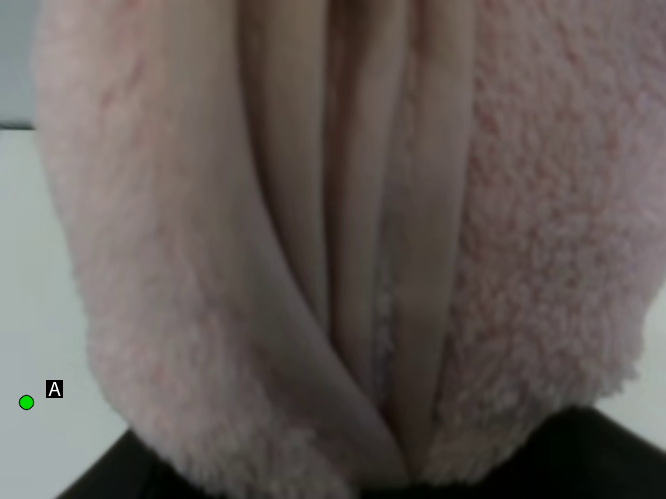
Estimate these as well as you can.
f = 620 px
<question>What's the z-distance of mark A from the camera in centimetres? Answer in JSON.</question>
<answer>{"estimate_cm": 52.1}</answer>
